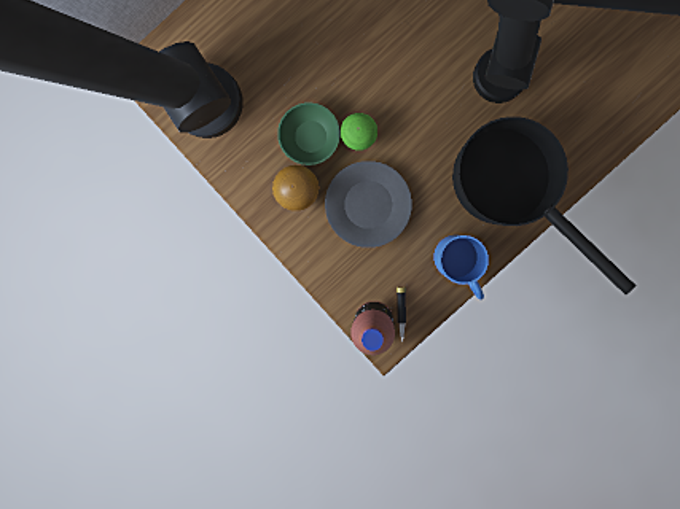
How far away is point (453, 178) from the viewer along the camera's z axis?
3.396 ft

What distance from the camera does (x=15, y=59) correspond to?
0.564 metres

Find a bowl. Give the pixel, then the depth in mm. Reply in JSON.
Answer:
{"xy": [308, 134], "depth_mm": 1055}

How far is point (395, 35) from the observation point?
3.415 feet

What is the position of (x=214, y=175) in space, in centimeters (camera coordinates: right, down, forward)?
(-21.6, -13.6, 107.3)

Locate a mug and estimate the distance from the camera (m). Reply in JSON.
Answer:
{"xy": [462, 261], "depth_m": 1.047}

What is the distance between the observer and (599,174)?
1028mm

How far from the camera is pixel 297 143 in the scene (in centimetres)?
105.7

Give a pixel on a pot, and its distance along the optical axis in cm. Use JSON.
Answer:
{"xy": [521, 183], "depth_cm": 103.4}

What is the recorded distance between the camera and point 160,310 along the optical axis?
1.884 meters

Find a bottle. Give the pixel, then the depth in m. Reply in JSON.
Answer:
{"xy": [373, 328], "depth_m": 0.889}

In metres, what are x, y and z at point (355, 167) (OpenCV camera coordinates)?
(0.027, -0.147, 1.039)

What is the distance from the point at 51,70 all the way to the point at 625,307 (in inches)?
65.16

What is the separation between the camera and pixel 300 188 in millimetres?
995

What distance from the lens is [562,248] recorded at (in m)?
1.795

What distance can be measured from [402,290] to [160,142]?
43.68 inches
